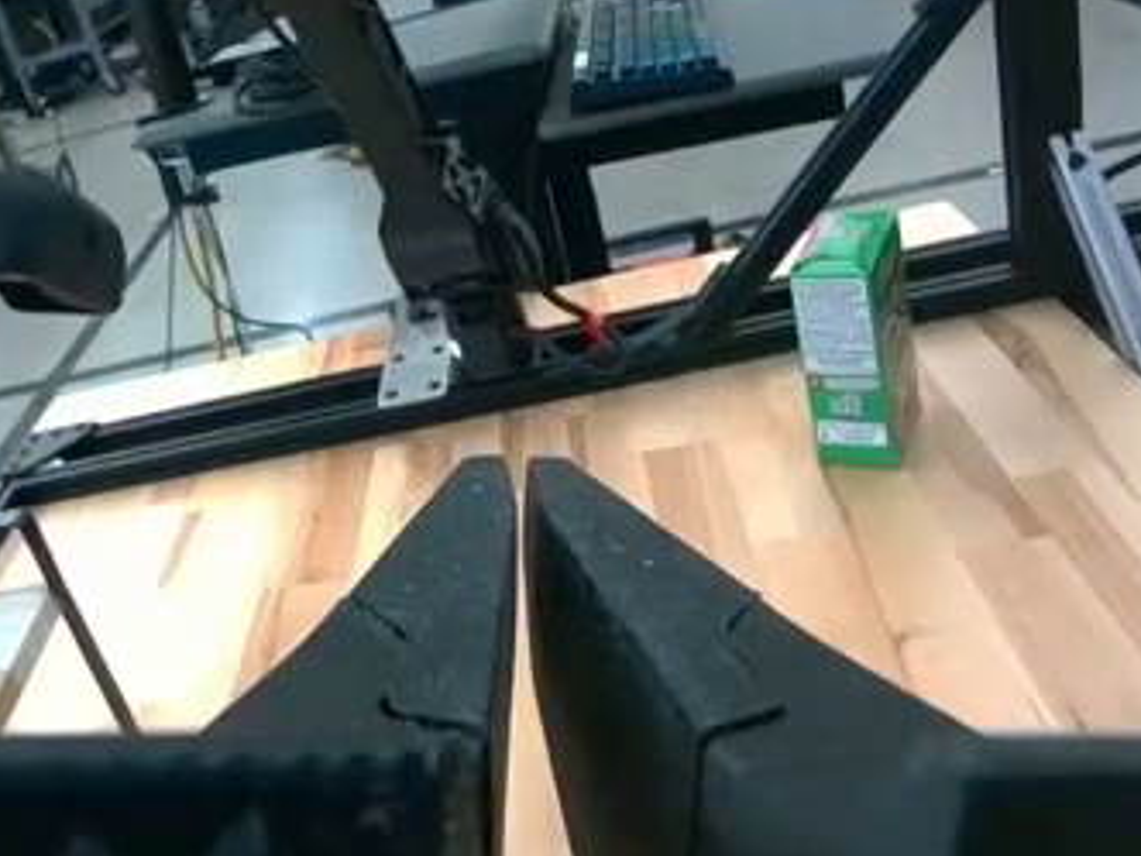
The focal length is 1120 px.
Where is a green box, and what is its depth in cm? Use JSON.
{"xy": [854, 300], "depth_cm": 55.8}
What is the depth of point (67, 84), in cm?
558.1
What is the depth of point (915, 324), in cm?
72.0
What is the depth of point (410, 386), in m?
0.781
